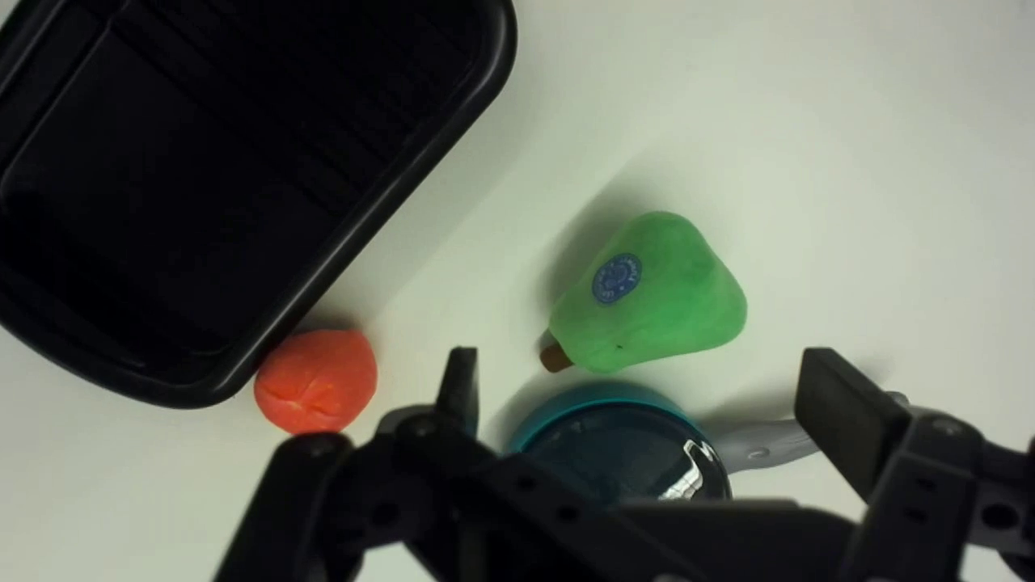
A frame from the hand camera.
Quick one: depth of the pear? -> The depth is 23.5 centimetres.
How far should the jaws open to grab the pear? -> About 7.9 centimetres, judging by the image.
How far into the scene is the orange, counting from the camera? -> About 25.2 centimetres from the camera.
